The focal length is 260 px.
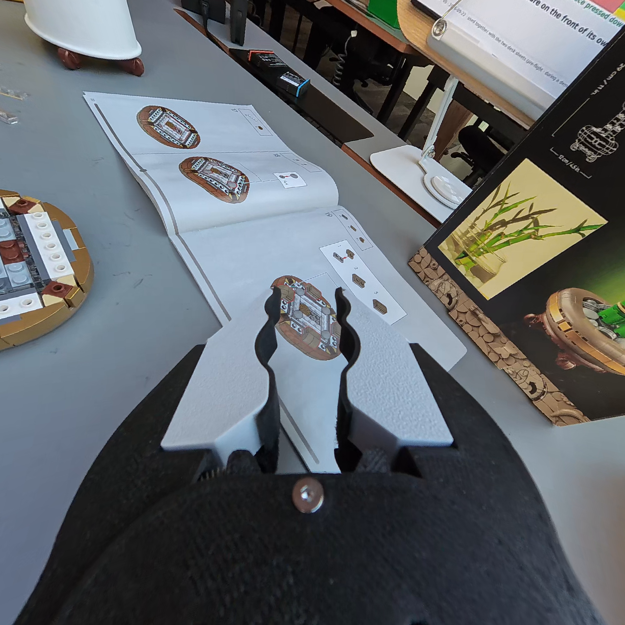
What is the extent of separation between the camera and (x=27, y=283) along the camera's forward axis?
128mm

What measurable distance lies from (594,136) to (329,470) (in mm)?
246

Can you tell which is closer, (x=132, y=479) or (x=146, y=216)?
(x=132, y=479)

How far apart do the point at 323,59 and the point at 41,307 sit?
3.112 m

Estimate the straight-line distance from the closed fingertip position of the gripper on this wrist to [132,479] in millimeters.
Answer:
115

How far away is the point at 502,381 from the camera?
23.0cm

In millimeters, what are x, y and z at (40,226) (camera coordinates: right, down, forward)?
(-150, -48, 145)

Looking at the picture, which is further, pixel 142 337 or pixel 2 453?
pixel 142 337

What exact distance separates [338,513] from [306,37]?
3.650 metres

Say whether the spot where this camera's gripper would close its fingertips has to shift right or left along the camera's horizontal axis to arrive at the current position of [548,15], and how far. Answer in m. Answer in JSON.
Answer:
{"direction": "right", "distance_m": 0.203}

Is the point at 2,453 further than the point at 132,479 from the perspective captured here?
Yes

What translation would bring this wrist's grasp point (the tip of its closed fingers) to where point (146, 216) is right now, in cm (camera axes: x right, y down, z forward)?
(-12.2, -5.8, 4.1)

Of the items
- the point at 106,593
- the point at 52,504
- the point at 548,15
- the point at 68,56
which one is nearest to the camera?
the point at 106,593

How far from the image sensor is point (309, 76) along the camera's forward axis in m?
0.479

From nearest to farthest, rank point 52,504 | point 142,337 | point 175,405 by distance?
1. point 175,405
2. point 52,504
3. point 142,337

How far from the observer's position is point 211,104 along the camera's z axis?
0.309m

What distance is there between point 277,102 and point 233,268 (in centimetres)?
32.0

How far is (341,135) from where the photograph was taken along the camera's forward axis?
0.389 meters

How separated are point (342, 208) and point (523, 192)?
6.09 inches

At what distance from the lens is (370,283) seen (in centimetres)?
23.9

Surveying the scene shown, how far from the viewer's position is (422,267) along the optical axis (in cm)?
26.1

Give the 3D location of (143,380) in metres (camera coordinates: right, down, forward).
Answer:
(-0.090, 0.036, 0.139)

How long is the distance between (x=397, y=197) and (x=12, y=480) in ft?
1.310

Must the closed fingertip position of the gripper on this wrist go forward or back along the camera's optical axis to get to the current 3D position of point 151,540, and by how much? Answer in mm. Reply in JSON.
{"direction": "back", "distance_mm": 109}

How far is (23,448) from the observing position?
11.1 cm

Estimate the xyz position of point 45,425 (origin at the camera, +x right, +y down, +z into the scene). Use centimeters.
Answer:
(-11.9, 5.0, 11.7)

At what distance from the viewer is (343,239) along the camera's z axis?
0.257m
